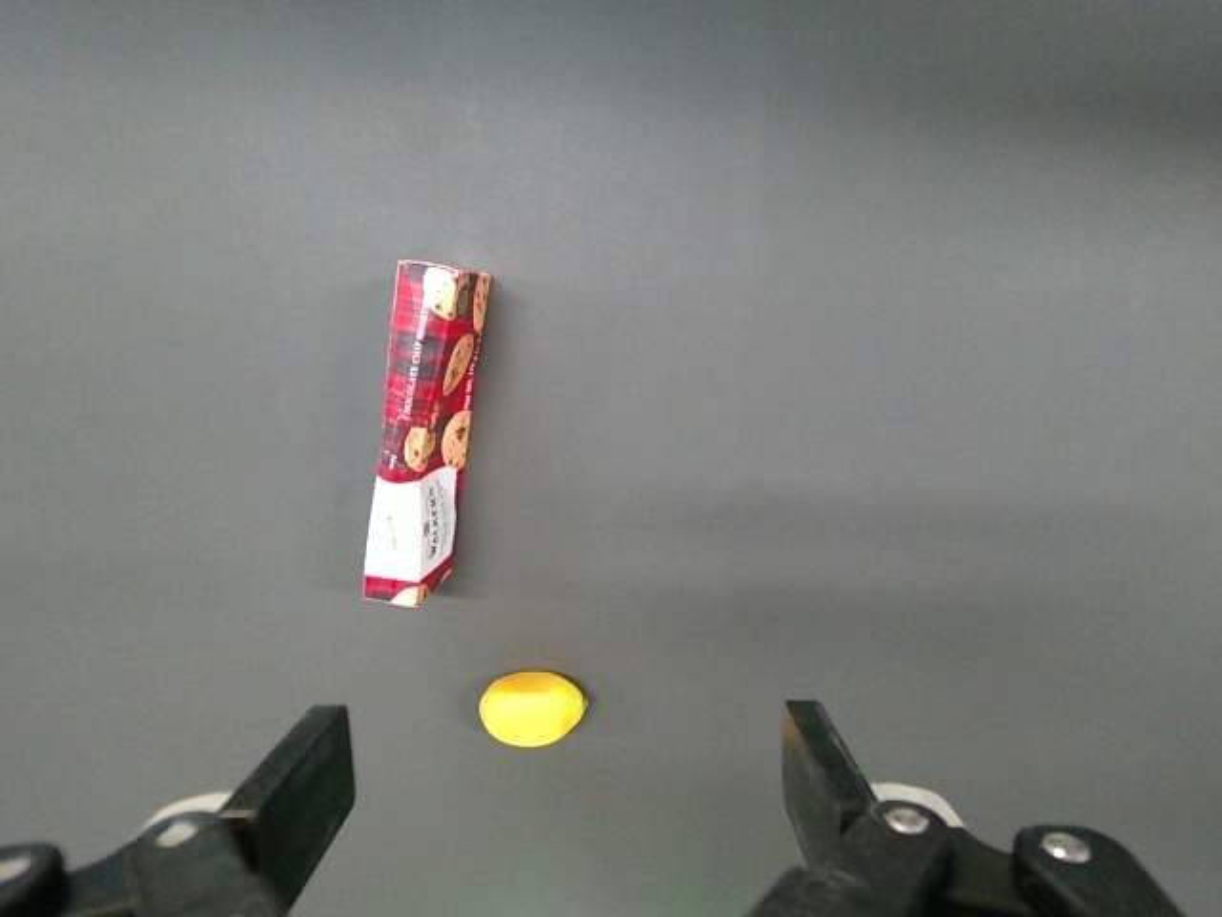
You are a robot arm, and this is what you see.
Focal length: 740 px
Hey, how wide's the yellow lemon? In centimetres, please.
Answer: approximately 5.6 cm
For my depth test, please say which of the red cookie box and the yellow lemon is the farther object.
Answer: the yellow lemon
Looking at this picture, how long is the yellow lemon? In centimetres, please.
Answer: approximately 8.2 cm
